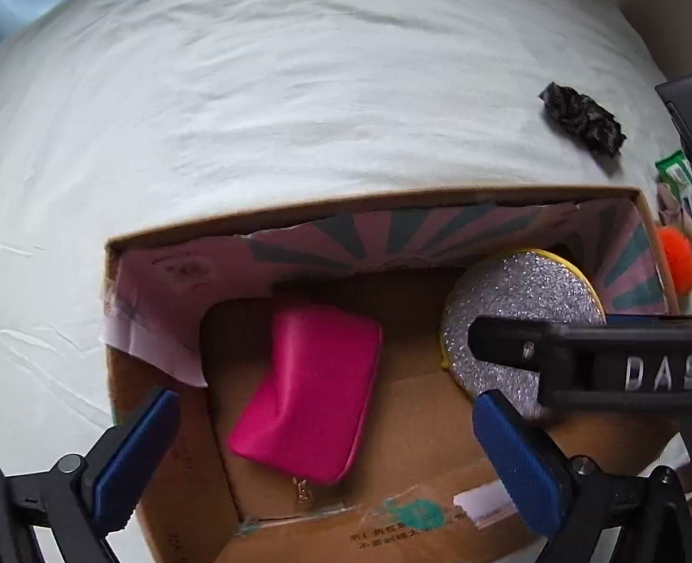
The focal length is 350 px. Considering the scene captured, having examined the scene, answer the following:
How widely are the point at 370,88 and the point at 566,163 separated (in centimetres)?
18.5

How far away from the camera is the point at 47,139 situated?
0.778 ft

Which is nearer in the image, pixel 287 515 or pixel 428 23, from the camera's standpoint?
pixel 287 515

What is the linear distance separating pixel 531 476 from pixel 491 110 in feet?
0.941

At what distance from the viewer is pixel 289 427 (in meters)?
0.156

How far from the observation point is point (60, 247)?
216 millimetres

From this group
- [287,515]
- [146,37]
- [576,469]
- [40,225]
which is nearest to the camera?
[576,469]

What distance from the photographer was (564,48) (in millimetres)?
292

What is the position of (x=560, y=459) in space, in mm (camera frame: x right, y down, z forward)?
(56, 44, 68)

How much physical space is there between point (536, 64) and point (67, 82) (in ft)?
1.716

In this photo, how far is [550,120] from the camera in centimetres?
26.5

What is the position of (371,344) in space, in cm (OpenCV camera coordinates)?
(1.4, 3.3, 18.1)

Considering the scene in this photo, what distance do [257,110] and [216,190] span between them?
7.6cm

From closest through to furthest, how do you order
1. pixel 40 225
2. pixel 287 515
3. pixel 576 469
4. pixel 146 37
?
pixel 576 469, pixel 287 515, pixel 40 225, pixel 146 37

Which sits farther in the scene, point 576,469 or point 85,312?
point 85,312

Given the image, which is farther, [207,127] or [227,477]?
[207,127]

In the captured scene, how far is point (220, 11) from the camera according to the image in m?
0.271

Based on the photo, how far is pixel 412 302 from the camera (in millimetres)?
216

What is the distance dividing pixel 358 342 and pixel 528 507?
0.398ft

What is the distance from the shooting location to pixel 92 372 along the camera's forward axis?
198 mm

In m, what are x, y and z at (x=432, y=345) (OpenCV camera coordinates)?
(0.054, 0.040, 0.210)

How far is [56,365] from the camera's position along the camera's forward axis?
19.6 centimetres

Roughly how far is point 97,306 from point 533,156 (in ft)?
1.211
